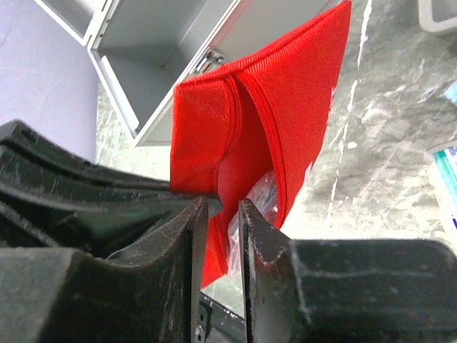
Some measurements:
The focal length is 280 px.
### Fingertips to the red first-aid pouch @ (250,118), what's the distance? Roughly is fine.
That's about 45 mm.

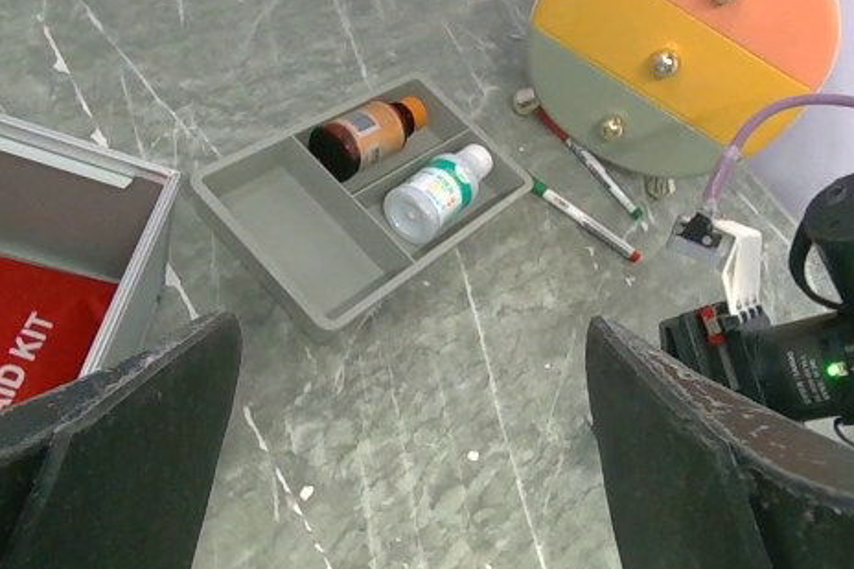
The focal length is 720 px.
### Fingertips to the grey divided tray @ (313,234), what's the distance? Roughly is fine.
That's about 385 mm.

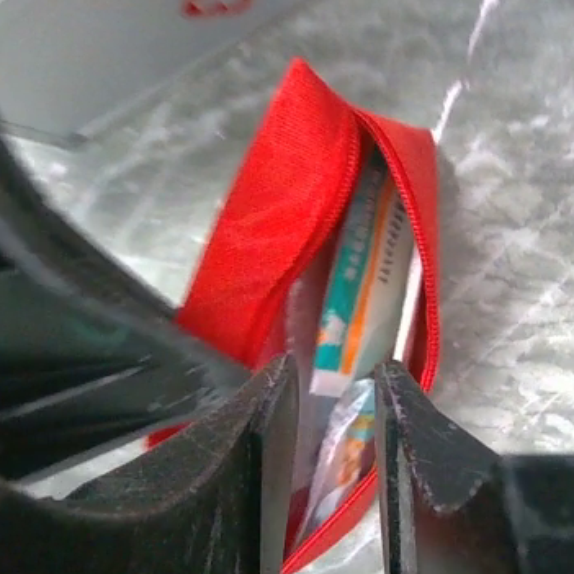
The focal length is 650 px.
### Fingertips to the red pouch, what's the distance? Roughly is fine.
That's about 59 mm.

